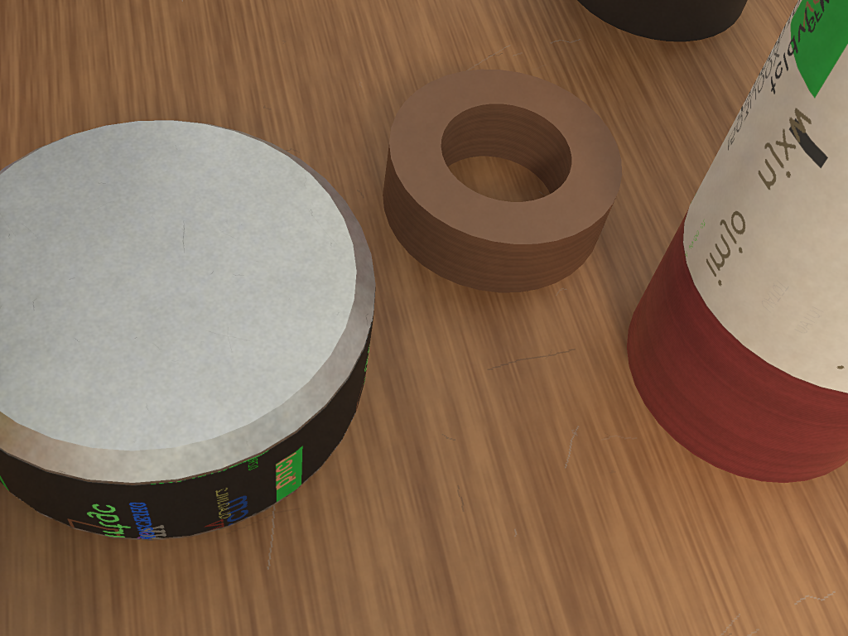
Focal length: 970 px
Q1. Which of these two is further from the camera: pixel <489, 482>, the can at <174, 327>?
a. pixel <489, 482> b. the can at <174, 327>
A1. a.

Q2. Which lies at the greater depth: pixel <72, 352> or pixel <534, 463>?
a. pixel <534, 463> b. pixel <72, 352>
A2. a.

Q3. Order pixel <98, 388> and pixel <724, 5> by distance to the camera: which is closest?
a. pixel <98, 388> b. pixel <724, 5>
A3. a.

